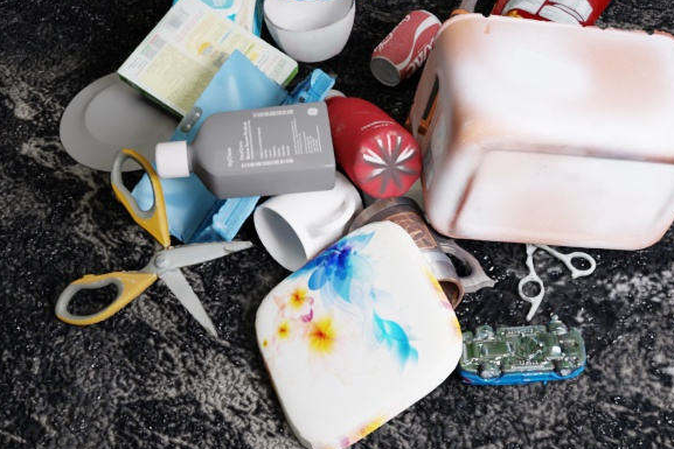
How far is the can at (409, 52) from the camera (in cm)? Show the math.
Edges: (437, 17), (376, 79)
Physical size ≈ 10.5 cm
Size in the image = √((437 - 376)² + (79 - 17)²) = 87 px
Focal length ≈ 1070 px
Depth = focal length × physical size / size in the image = 1070 × 10.5 / 87 = 129.1 cm
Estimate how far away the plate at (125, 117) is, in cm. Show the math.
Edges: (73, 98), (152, 157)
Physical size ≈ 11.9 cm
Size in the image = √((152 - 73)² + (157 - 98)²) = 99 px
Depth = focal length × physical size / size in the image = 1070 × 11.9 / 99 = 128.6 cm
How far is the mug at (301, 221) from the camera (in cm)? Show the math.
Edges: (264, 248), (351, 183)
Physical size ≈ 11.1 cm
Size in the image = √((351 - 264)² + (248 - 183)²) = 109 px
Depth = focal length × physical size / size in the image = 1070 × 11.1 / 109 = 109.0 cm
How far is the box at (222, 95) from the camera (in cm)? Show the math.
Edges: (317, 69), (191, 242)
Physical size ≈ 22.9 cm
Size in the image = √((317 - 191)² + (242 - 69)²) = 214 px
Depth = focal length × physical size / size in the image = 1070 × 22.9 / 214 = 114.5 cm
